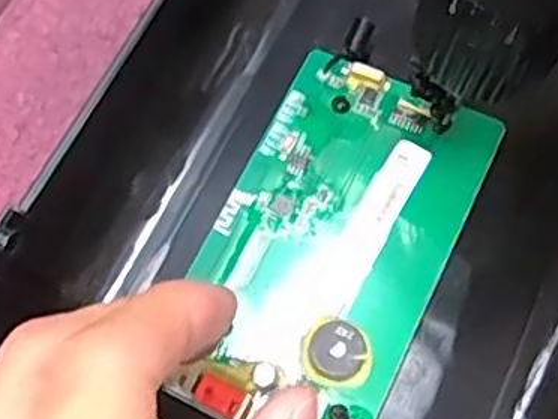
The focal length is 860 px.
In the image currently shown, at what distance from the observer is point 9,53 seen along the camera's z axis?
26.7 cm

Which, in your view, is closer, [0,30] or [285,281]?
[285,281]

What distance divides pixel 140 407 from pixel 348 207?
0.110 m

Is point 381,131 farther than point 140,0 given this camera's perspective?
No

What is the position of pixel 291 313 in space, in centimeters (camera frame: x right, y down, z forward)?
(0.3, 2.7, 22.8)

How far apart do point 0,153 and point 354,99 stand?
106 mm

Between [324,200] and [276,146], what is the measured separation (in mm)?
21

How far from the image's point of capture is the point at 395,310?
228 millimetres

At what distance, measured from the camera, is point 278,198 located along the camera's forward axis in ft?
0.783

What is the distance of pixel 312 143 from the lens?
0.244 meters

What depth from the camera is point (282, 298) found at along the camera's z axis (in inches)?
9.04

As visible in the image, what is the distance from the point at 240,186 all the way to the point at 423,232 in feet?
0.168

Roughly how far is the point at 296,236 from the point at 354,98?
1.75 inches

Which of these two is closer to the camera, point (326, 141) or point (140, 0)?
point (326, 141)

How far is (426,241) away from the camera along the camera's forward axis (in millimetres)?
236

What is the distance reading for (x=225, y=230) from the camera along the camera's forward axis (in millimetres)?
236

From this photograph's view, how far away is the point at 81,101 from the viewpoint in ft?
0.854

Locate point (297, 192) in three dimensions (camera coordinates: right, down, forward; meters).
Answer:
(0.005, -0.005, 0.239)

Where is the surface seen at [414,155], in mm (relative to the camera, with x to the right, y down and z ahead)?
(38, -15, 241)

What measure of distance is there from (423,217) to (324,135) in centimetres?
3.6

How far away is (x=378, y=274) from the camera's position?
0.761ft
